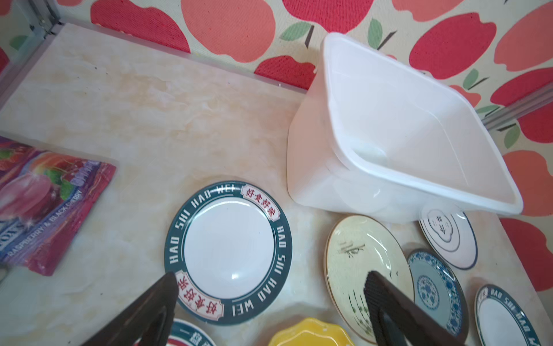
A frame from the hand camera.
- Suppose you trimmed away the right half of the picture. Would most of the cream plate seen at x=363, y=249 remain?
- No.
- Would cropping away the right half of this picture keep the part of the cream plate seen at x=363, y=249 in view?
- No.
